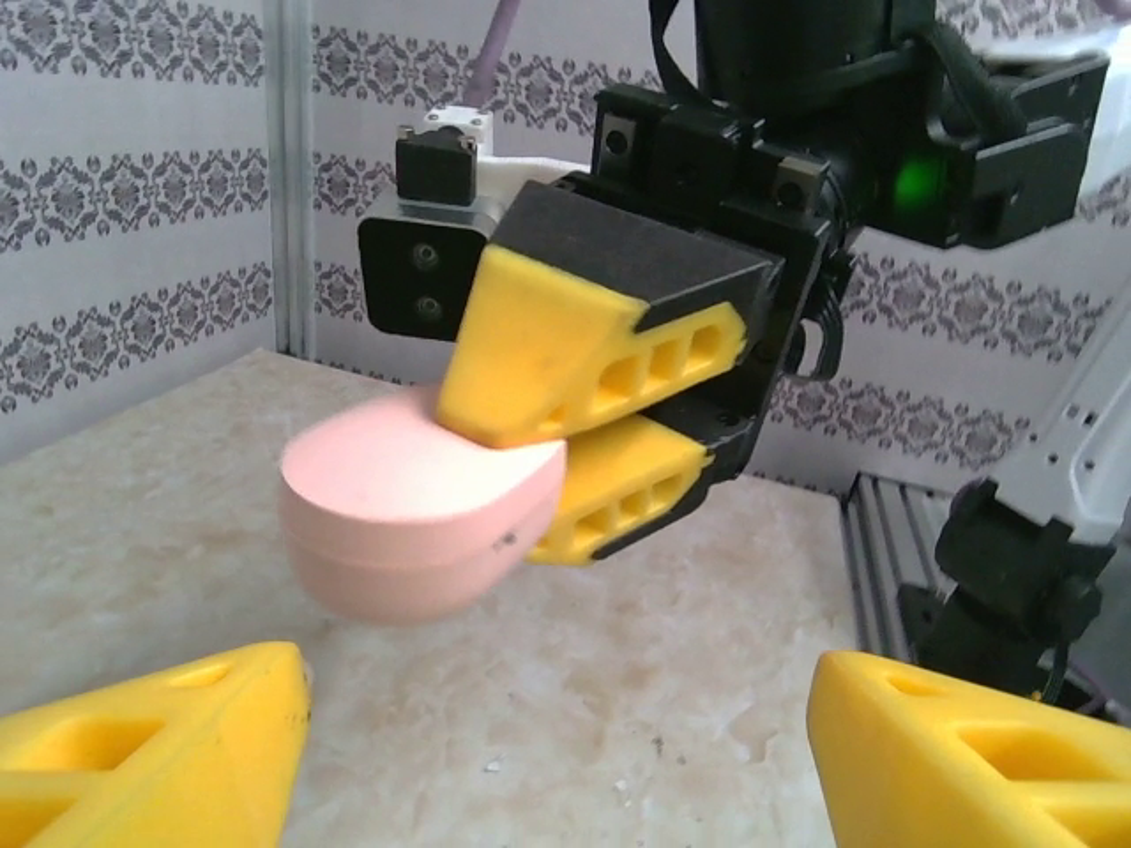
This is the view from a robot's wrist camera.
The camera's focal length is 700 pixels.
Can the hand, opened 0.8 inches, get around the pale pink charging case? Reply YES or NO. NO
Depth reading at the pale pink charging case (inches)? The pale pink charging case sits about 4.0 inches away.
